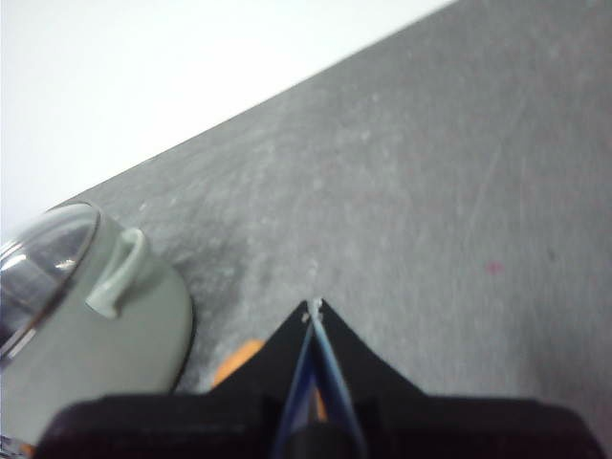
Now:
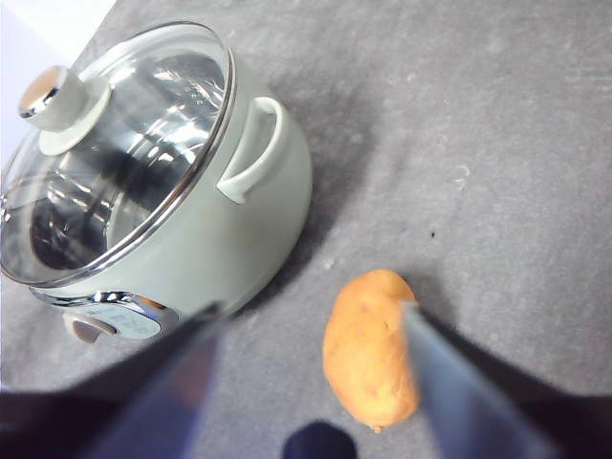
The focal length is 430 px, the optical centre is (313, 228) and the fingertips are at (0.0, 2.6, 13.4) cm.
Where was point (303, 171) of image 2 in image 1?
[179, 298]
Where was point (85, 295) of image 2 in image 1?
out of view
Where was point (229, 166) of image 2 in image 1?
[98, 285]
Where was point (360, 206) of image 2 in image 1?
[237, 319]
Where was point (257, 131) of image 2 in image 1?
[123, 256]
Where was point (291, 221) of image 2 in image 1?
[172, 347]
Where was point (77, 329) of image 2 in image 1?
out of view
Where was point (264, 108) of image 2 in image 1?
[128, 239]
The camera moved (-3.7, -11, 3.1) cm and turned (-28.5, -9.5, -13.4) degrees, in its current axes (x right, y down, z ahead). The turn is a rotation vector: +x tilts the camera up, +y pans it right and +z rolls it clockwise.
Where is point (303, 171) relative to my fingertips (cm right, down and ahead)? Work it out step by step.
Same point in image 1: (179, 298)
Lens distortion: small
Without the rotation = (179, 298) rotated by (28.5, 9.5, 13.4) degrees = (262, 55)
Parallax in y = 55 - 171 = -116 px
Pixels from centre = 55 - 228 = -173 px
Depth = (focal length × move down - pixels from centre × move ahead) / parallax = (430 × (-11) - (-173) × 3.1) / (-116) = (-4730 - (-536.3)) / (-116) = -4193.7 / (-116) = 36.2 cm
Right of the camera = (x - centre x) × depth / focal length = (303 - 313) × 36.2 / 430 = -0.8 cm
Down from the camera = (y - centre y) × depth / focal length = (171 - 228) × 36.2 / 430 = -4.8 cm
Offset = (right, down, depth) - fingertips = (-0.8, -4.8, 36.2) - (0.0, 2.6, 13.4) = (-0.8, -7.4, 22.8) cm
Is that point where the fingertips would close? no
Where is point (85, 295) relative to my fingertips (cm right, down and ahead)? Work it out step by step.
Same point in image 1: out of view, so can't triangulate
Depth by eye ≈ 28.8 cm
Right of the camera ≈ -15.1 cm
Down from the camera ≈ 4.5 cm
Offset = (right, down, depth) - fingertips = (-15.1, 4.5, 28.8) - (0.0, 2.6, 13.4) = (-15.1, 1.9, 15.4) cm
Is that point where the fingertips would close? no
